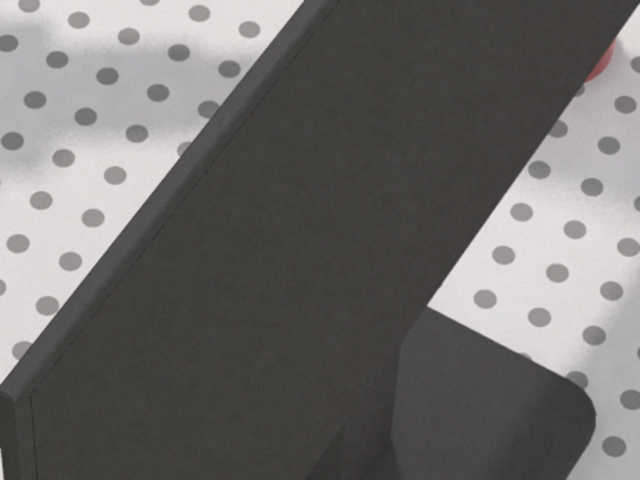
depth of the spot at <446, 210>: 1.43 meters.
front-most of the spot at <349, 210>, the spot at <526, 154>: The spot at <349, 210>.
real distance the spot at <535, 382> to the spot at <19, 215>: 0.30 meters.
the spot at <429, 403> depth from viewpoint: 1.60 meters.
